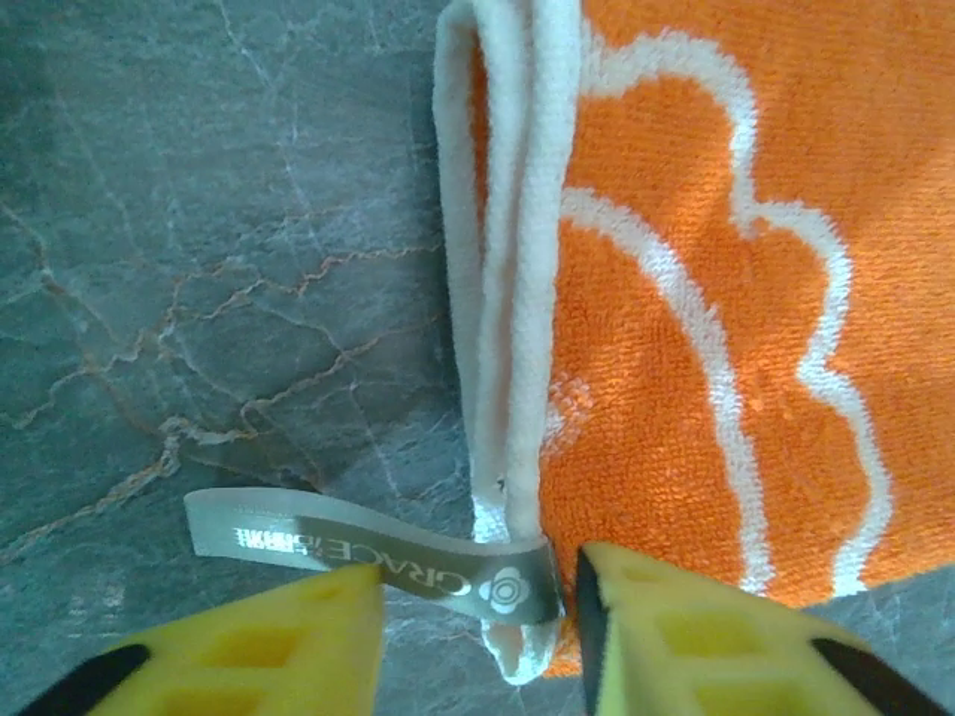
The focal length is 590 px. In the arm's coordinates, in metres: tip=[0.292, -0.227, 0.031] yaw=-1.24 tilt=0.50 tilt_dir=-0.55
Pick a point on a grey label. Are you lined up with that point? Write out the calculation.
Grey label: at (372, 558)
Spot straight below the gripper: (477, 576)
Gap right in the picture ≈ -0.016 m
Gap up in the picture ≈ 0.006 m
Picture right, in the arm's axes = (cos(yaw), sin(yaw)) = (cos(-1.24), sin(-1.24)) = (0.325, -0.946)
Picture up, in the arm's axes = (-sin(yaw), cos(yaw)) = (0.946, 0.325)
Move = gap right × picture right + gap up × picture up = -0.016 × (0.325, -0.946) + 0.006 × (0.946, 0.325) = (0.000, 0.017) m
Target = tip + move = (0.292, -0.227) + (0.000, 0.017) = (0.292, -0.210) m
Distance to move = √(0.000² + 0.017²) = 0.017 m
Lined up (within 0.02 m)? 0.017 < 0.02, so yes
